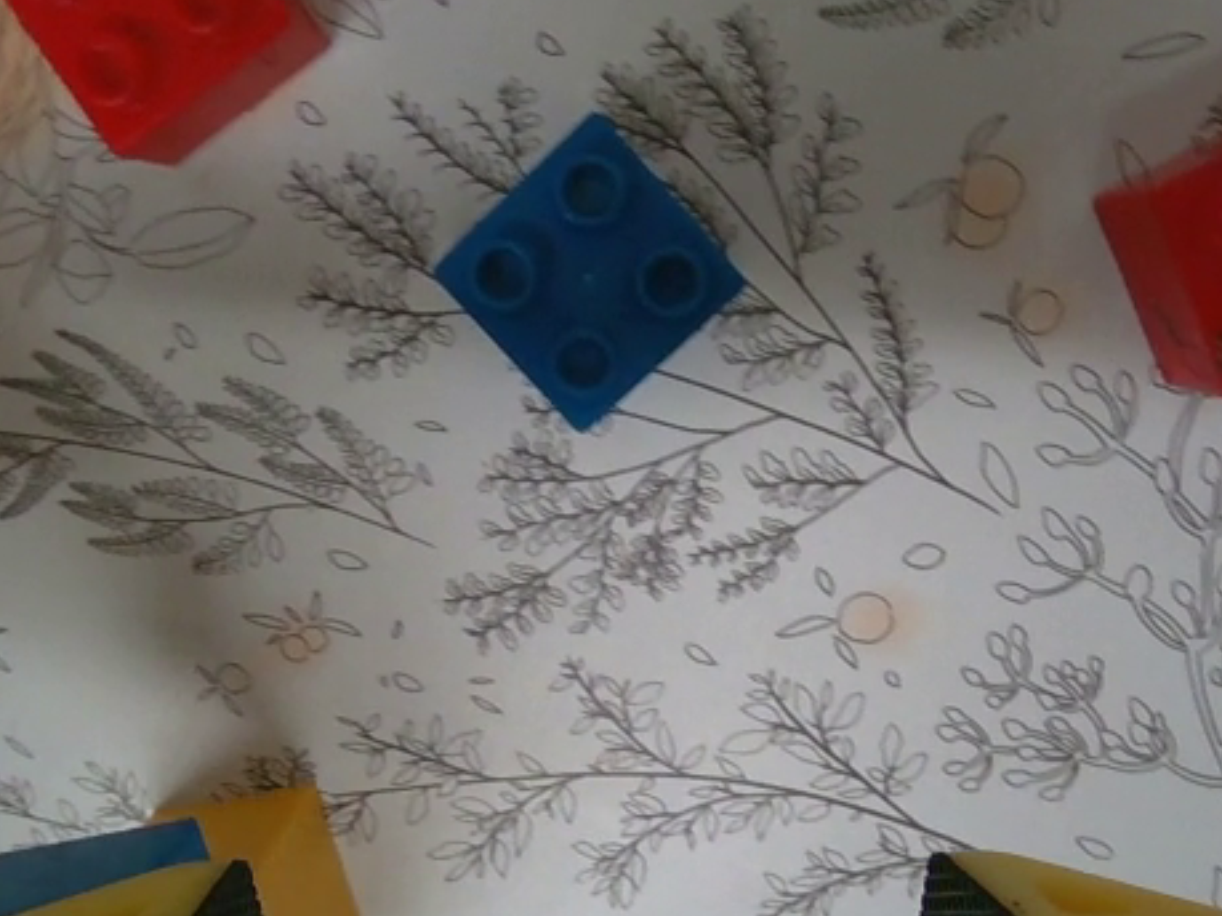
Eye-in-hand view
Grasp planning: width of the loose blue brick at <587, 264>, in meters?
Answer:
roughly 0.031 meters
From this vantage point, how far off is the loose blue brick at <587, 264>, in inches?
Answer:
Depth: 5.6 inches.
